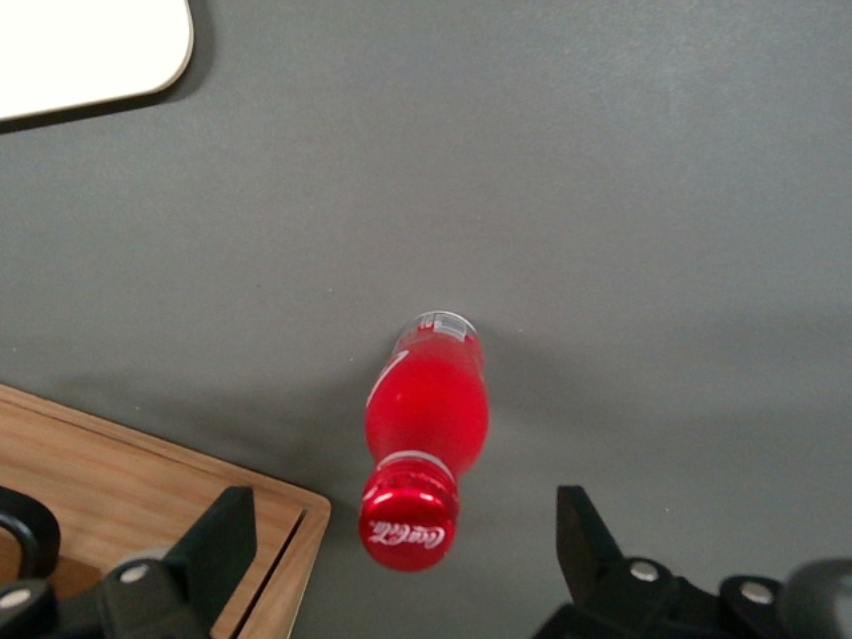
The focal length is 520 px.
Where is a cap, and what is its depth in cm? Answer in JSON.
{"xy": [409, 502], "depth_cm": 13.9}
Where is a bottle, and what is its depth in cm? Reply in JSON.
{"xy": [427, 405], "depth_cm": 19.0}
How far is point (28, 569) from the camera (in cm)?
20.3
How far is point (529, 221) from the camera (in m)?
0.30
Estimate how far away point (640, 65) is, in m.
0.28
